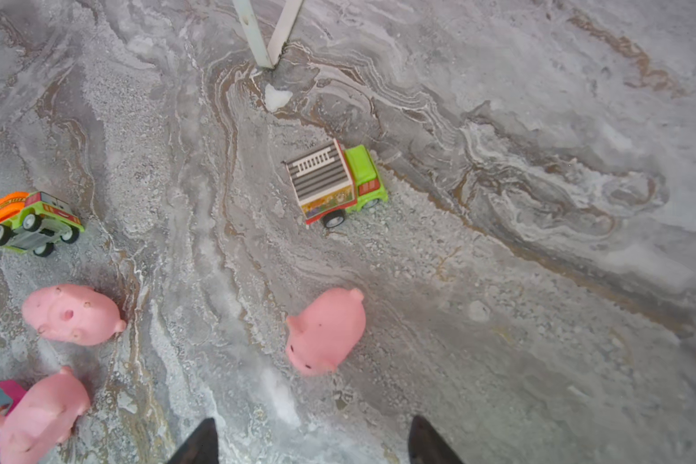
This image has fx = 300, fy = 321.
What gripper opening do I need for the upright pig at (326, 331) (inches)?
roughly 1.2 inches
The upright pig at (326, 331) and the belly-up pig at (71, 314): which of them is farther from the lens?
the belly-up pig
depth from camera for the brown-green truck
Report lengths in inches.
roughly 5.8 inches
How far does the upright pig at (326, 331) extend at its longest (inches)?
roughly 1.7 inches
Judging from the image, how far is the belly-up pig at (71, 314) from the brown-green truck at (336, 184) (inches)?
roughly 6.6 inches
